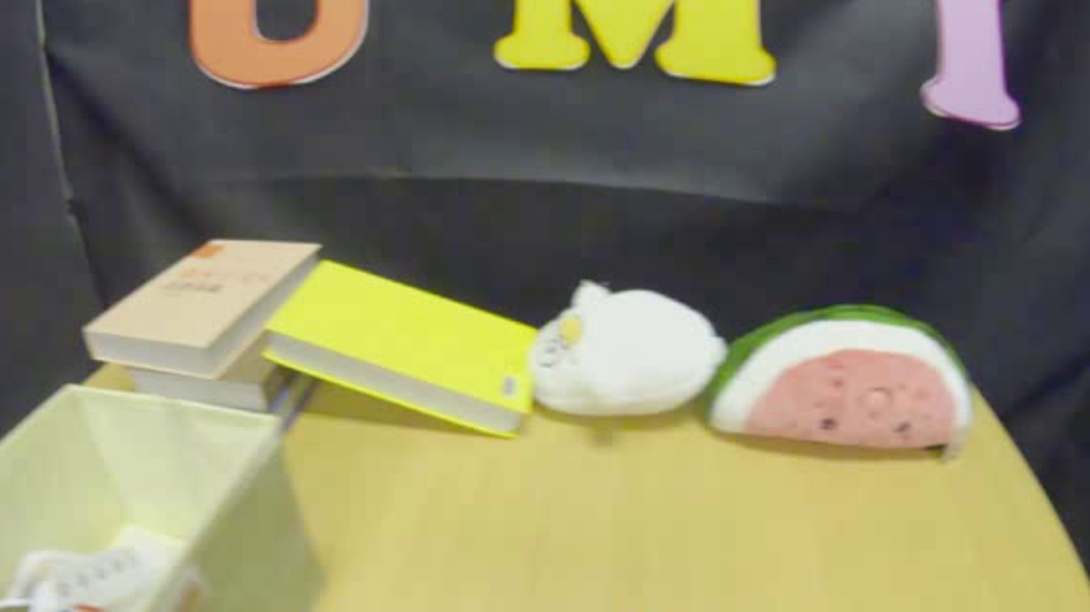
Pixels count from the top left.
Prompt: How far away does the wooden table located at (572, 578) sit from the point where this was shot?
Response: It's 43.7 centimetres away.

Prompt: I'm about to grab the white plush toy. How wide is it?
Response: 18.6 centimetres wide.

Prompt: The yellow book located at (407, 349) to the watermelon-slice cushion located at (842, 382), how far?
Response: My estimate is 41.9 centimetres.

